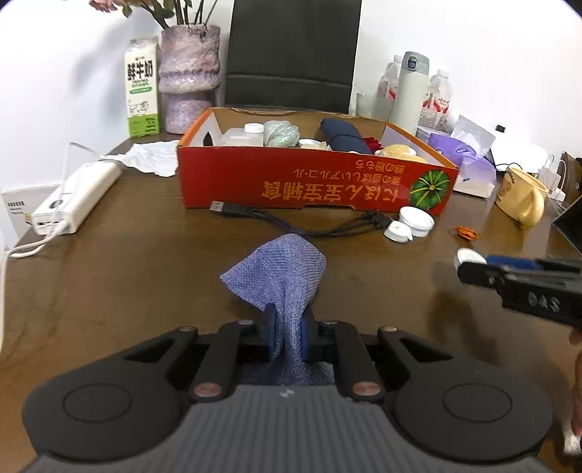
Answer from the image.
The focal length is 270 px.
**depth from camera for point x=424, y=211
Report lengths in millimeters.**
314 mm

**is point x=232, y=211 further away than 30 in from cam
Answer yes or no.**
no

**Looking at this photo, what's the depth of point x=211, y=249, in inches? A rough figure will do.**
9 in

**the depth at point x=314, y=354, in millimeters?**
91 mm

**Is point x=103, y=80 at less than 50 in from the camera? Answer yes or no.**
yes

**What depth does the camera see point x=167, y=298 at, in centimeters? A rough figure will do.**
18 cm

